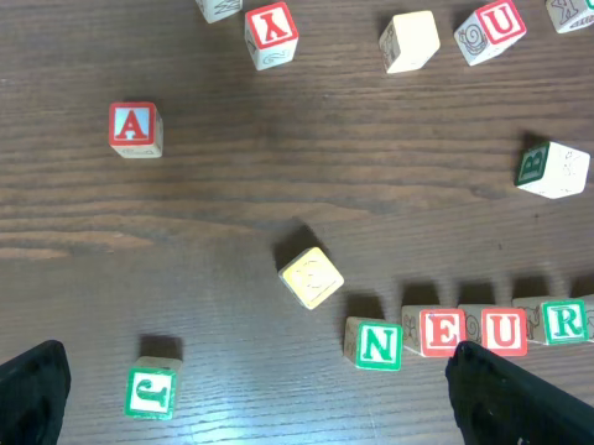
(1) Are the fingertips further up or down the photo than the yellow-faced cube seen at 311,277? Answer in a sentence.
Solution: In the photo, the fingertips appear further down.
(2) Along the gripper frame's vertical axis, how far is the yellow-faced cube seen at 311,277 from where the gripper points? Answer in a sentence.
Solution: Go 0.074 metres down.
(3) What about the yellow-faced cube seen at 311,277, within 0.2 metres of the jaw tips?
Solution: Yes.
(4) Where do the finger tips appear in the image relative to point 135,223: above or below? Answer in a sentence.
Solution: In the image, the finger tips are below point 135,223.
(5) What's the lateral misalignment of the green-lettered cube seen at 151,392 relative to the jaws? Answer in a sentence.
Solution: It comes to 0.064 metres left.
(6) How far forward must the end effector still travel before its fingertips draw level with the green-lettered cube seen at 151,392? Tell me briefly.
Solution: 0.105 metres or so.
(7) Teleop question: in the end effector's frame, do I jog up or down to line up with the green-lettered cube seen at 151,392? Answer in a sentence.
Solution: Go down.
